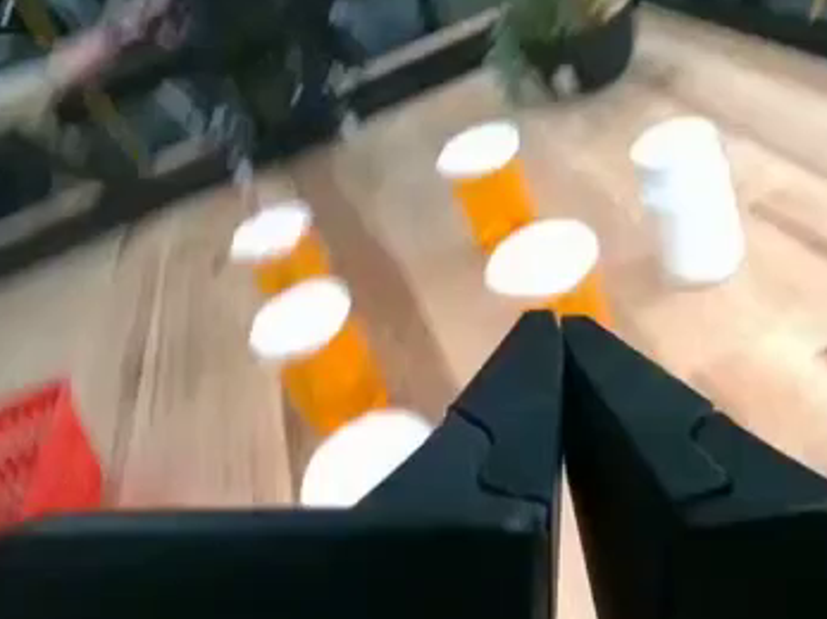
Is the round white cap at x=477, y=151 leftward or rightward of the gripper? left
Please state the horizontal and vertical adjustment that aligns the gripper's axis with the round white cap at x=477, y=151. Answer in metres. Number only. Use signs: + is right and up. (-0.018, -0.065)
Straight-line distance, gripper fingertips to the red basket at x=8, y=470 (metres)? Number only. 0.387
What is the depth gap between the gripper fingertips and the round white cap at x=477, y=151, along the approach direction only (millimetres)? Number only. 320
